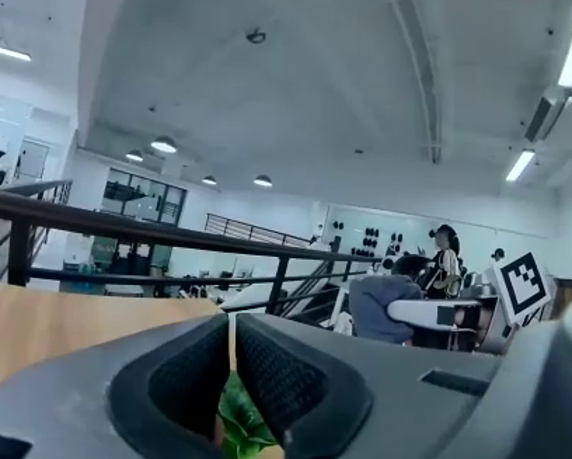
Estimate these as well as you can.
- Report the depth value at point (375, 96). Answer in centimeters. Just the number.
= 310.9
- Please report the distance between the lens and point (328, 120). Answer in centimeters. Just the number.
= 404.2
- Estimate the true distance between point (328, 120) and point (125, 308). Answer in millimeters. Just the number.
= 4504
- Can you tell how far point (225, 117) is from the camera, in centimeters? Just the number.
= 426.3
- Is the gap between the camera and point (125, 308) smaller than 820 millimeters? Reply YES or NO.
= YES
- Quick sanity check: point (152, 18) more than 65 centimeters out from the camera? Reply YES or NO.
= YES
